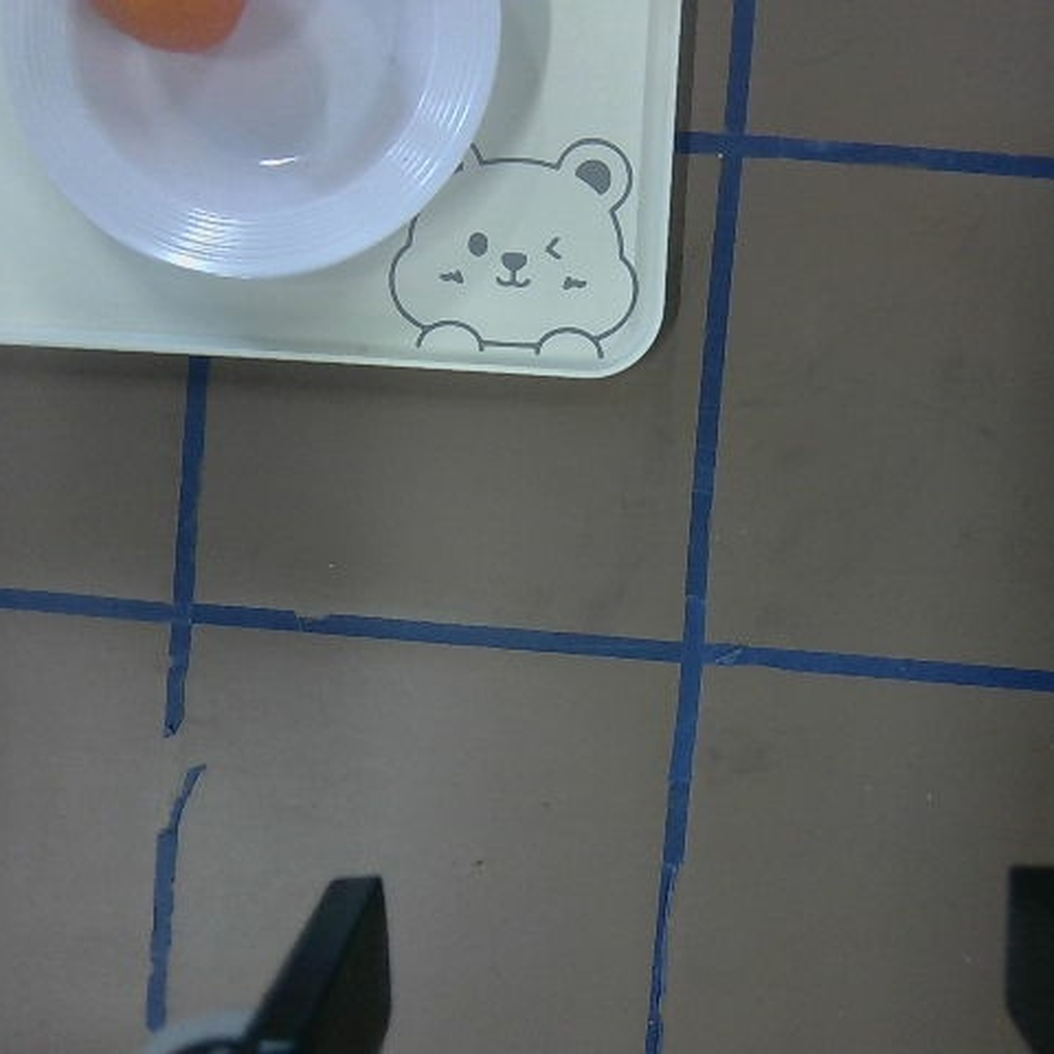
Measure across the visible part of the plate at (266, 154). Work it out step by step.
Real size ≈ 20.0 cm
Opposite edges: (27, 138), (473, 138)
Size in pixels = 473 - 27 = 446 px
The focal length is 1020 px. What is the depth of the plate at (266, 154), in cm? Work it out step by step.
Depth = focal length × real size / size in pixels = 1020 × 20.0 / 446 = 45.7 cm
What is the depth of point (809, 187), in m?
0.475
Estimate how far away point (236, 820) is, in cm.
48.9
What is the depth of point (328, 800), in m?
0.490
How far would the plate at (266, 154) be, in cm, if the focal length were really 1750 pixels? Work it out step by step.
Depth = focal length × real size / size in pixels = 1750 × 20.0 / 446 = 78.5 cm
